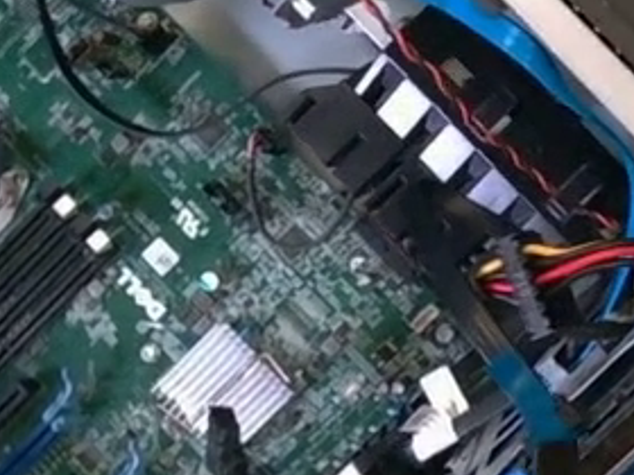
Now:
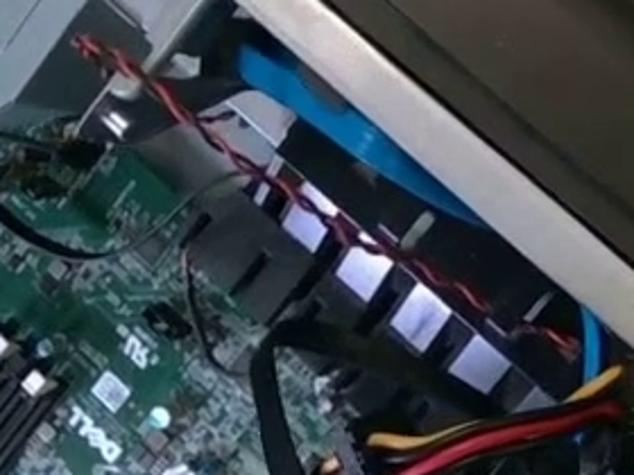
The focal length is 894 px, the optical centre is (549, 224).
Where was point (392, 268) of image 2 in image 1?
[472, 154]
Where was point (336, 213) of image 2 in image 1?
[427, 108]
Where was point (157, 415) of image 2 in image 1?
[206, 278]
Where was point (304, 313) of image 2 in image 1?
[387, 188]
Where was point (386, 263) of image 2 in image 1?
[468, 150]
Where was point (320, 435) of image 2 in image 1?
[352, 307]
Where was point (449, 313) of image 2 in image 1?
[516, 195]
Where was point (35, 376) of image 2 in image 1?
[99, 234]
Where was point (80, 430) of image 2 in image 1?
[127, 289]
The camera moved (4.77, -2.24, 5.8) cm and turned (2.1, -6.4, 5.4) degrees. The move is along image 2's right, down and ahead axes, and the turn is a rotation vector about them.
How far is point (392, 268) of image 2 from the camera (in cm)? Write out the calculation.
Match in image 1: (472, 154)
Lens distortion: small
Without the rotation = (472, 154) rotated by (-2.1, 6.4, -5.4) degrees = (567, 190)
Shift in x = 567 - 392 = 175 px
Pixels from centre = 567 - 549 = 18 px
Depth = (focal length * move right - pixels from centre * move ahead) / shift = (894 * 4.77 - 18 * 5.8) / 175 = (4264.38 - 104.4) / 175 = 4159.98 / 175 = 23.8 cm
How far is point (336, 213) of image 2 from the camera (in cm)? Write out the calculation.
Match in image 1: (427, 108)
Lens distortion: small
Without the rotation = (427, 108) rotated by (-2.1, 6.4, -5.4) degrees = (519, 149)
Shift in x = 519 - 336 = 183 px
Pixels from centre = 519 - 549 = -30 px
Depth = (focal length * move right - pixels from centre * move ahead) / shift = (894 * 4.77 - (-30) * 5.8) / 183 = (4264.38 - (-174)) / 183 = 4438.38 / 183 = 24.3 cm
